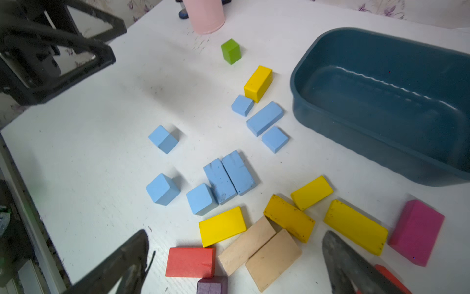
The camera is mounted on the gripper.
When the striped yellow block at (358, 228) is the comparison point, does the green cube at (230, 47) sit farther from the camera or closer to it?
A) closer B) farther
B
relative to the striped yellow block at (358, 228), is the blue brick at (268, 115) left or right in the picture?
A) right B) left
B
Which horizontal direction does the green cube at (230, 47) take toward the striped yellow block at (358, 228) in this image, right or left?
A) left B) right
B
